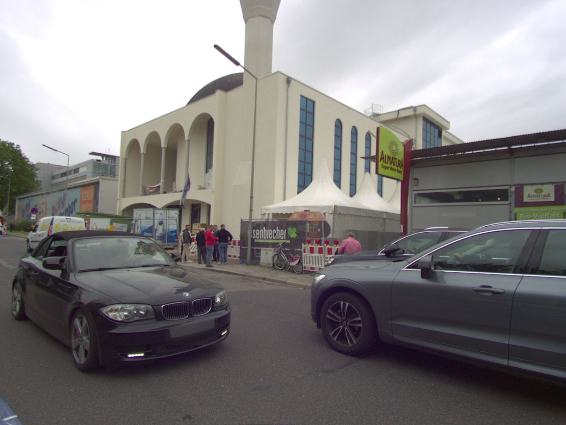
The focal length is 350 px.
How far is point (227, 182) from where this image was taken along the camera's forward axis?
26.2 m

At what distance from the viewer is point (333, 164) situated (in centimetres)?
2802

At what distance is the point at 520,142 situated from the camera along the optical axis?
13368 mm

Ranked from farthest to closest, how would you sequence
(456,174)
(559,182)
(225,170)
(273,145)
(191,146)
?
(191,146) → (225,170) → (273,145) → (456,174) → (559,182)

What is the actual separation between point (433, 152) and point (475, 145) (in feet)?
5.02

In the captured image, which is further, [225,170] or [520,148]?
[225,170]

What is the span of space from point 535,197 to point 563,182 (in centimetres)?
92

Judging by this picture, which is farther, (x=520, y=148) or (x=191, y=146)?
(x=191, y=146)

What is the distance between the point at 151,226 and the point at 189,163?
505 inches

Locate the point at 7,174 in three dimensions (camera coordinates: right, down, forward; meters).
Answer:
(-62.39, -8.27, 76.08)

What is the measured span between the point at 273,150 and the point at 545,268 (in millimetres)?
20476

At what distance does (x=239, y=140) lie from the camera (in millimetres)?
25579

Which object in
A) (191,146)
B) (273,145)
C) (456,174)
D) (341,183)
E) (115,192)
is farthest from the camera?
(115,192)

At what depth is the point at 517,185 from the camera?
1367 centimetres

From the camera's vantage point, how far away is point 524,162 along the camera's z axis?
1358 centimetres

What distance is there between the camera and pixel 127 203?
36699 millimetres

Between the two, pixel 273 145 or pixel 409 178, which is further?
pixel 273 145

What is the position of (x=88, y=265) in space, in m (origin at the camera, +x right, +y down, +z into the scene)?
(-3.41, 0.91, 5.99)

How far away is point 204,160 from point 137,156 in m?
12.8

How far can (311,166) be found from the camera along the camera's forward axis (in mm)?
25914

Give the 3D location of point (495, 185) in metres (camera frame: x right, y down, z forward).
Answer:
(8.15, -1.01, 14.16)

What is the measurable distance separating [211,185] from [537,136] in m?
22.1

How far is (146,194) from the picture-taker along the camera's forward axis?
34.2 meters
